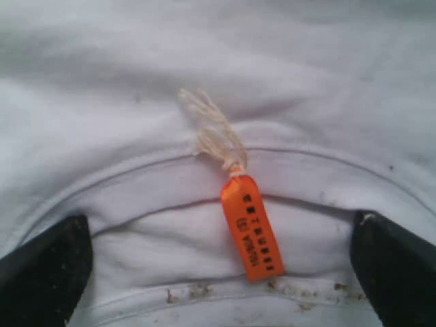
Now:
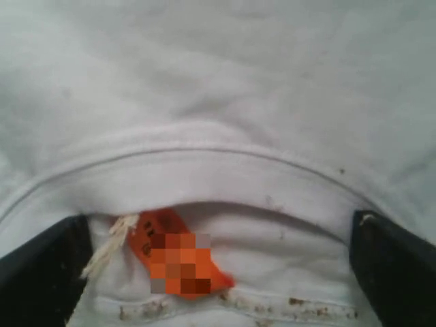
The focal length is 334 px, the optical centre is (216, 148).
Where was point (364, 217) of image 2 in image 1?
on the gripper
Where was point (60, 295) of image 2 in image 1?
on the gripper
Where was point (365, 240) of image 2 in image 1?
on the gripper
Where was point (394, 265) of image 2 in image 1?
on the gripper
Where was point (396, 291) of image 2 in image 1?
on the gripper
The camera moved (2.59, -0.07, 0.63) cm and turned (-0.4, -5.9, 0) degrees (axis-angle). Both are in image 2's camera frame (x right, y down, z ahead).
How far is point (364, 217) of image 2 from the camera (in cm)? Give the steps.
Match in image 1: it moves with the camera, so can't triangulate
Depth by eye ≈ 10.9 cm
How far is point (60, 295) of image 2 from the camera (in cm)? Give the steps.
Match in image 1: it moves with the camera, so can't triangulate
Depth by eye ≈ 9.9 cm
